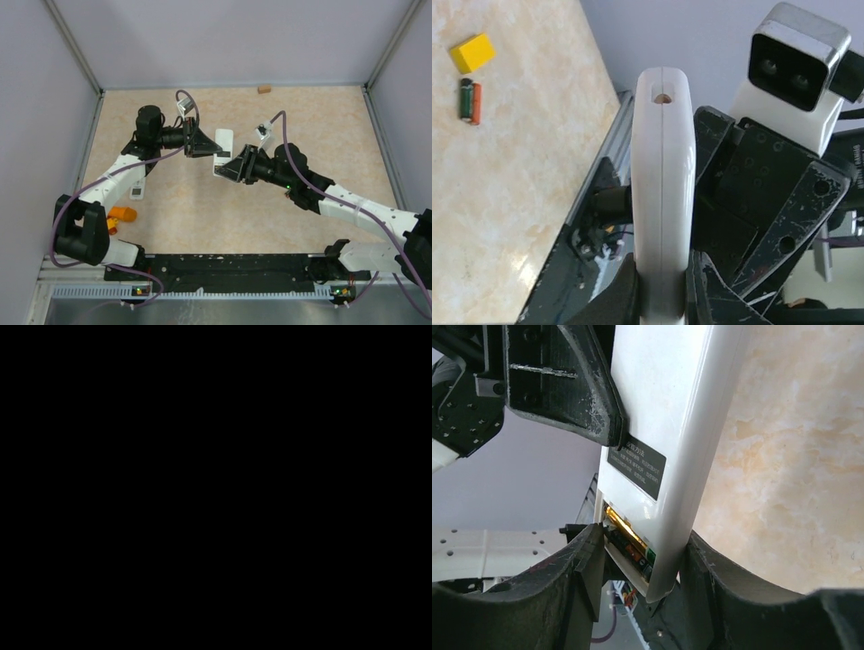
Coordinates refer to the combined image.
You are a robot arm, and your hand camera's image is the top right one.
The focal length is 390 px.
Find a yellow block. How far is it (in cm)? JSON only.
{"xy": [473, 52], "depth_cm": 39.4}
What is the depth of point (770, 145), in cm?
20.8
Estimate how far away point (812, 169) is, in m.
0.198
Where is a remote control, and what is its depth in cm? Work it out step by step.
Pixel: (663, 173)
Endpoints: (633, 227), (691, 227)
Size in pixels = 691 - 633 = 58 px
Real size ≈ 1.6 cm
Distance = focal length · real size / size in pixels = 390 · 1.6 / 58 = 10.8 cm
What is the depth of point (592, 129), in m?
0.654
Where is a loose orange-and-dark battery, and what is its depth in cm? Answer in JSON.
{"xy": [469, 102], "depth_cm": 38.8}
